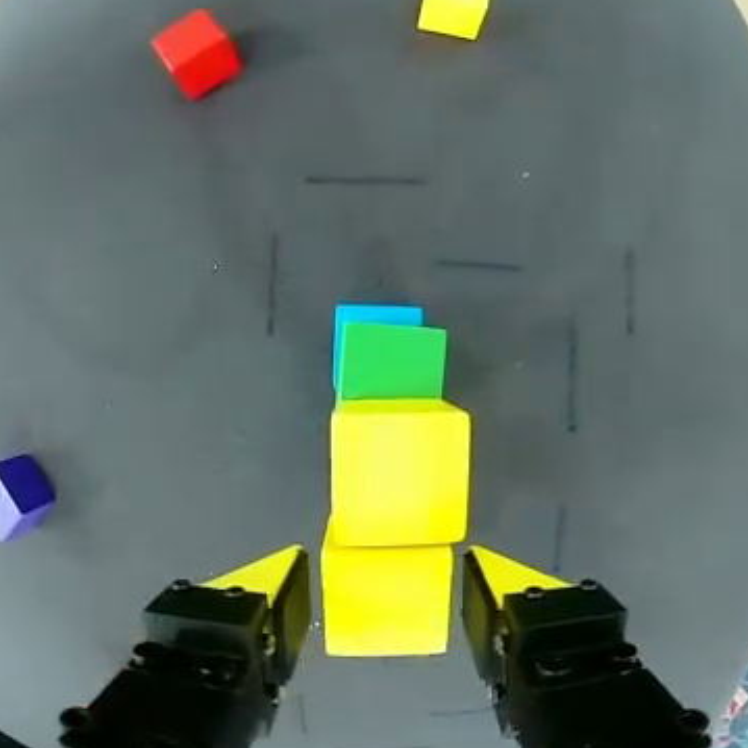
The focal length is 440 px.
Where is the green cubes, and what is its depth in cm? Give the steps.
Location: (392, 359)
Edges: (341, 359), (445, 366)
Apparent size = sqrt((445 - 341)^2 + (366 - 359)^2) = 104 px
Real size ≈ 2.8 cm
Distance = focal length * real size / apparent size = 440 * 2.8 / 104 = 11.8 cm
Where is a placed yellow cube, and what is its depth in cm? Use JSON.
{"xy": [401, 465], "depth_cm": 8.9}
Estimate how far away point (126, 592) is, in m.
0.176
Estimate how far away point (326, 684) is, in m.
0.185
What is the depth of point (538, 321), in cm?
17.8
